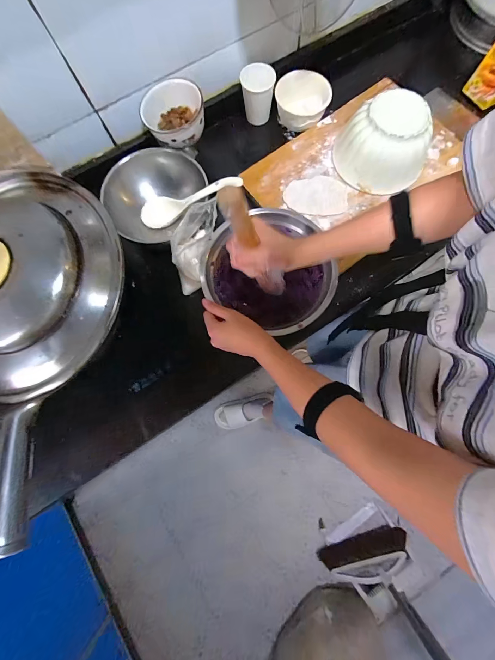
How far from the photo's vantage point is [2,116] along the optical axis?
42.8 cm

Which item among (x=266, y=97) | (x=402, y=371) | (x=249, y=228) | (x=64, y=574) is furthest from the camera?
(x=64, y=574)

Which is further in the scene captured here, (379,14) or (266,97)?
(379,14)

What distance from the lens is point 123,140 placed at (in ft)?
1.843

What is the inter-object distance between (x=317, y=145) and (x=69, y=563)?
1644 millimetres

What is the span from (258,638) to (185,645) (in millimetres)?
281

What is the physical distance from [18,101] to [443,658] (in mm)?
1609

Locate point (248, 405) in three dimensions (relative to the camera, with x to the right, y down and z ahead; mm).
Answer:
(7, 328, 1222)

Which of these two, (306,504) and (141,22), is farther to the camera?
(306,504)

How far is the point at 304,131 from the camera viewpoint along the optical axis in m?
0.600

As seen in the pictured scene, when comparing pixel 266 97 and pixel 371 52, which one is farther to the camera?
pixel 371 52

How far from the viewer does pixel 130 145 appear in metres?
0.565

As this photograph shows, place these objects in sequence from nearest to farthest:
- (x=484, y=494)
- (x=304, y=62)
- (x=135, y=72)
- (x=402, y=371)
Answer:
(x=484, y=494), (x=402, y=371), (x=135, y=72), (x=304, y=62)

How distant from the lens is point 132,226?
520 millimetres

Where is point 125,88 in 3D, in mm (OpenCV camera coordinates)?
(-219, -437, 484)

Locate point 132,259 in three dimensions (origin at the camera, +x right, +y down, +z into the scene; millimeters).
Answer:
(-221, -138, 528)

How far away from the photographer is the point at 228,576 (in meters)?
1.156

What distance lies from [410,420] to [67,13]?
2.303ft

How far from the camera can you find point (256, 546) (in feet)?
3.857

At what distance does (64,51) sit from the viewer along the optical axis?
402mm

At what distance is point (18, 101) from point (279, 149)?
1.500ft

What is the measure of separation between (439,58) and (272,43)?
21.54 inches

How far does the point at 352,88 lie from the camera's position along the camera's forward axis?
28.94 inches
